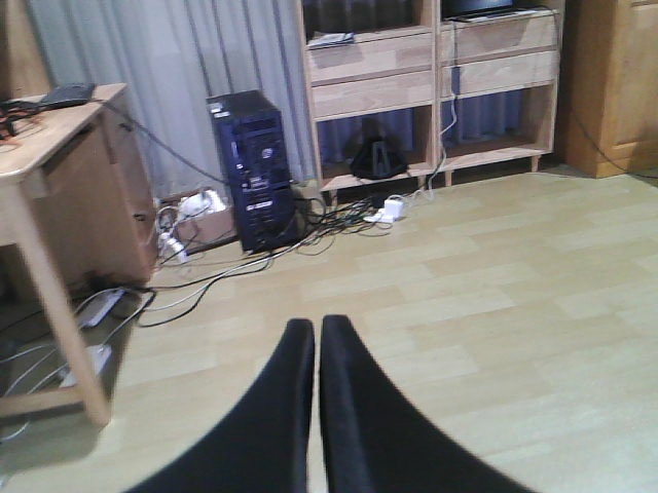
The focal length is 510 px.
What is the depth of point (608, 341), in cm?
145.3
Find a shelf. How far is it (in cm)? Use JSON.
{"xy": [370, 92], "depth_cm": 229.8}
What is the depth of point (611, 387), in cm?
130.0
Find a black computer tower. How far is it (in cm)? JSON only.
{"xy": [252, 169], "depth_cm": 204.3}
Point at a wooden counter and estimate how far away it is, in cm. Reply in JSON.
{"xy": [62, 123], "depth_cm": 152.2}
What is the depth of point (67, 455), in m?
1.32
